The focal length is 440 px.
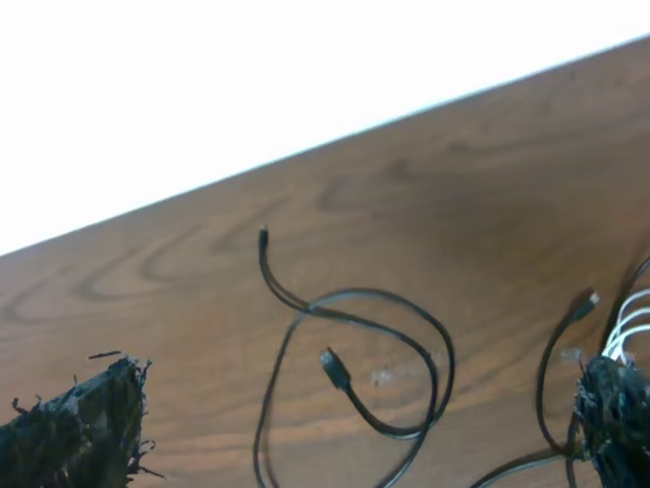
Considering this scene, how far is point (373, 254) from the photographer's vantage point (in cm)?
47.4

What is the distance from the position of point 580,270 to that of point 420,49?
0.928 ft

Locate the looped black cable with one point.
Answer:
(325, 362)

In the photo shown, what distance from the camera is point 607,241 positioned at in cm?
40.3

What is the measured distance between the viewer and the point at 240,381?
1.489 feet

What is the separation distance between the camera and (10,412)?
1.717 feet

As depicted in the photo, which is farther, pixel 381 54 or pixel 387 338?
pixel 381 54

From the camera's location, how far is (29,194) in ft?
1.849

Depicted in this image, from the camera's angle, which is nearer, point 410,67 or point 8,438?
point 8,438

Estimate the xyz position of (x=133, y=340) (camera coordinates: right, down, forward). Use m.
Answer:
(-0.219, 0.111, 0.517)

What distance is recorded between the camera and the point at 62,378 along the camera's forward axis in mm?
523

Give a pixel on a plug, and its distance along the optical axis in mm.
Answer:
(588, 301), 382 mm

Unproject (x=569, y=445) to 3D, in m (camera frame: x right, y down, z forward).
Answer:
(0.196, 0.162, 0.340)

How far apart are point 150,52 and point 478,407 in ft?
1.473

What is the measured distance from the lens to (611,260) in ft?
1.291

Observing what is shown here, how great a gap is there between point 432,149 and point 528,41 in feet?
0.525

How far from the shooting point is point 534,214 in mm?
438

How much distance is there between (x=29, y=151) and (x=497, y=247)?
0.522 m

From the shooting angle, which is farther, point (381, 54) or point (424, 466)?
point (381, 54)
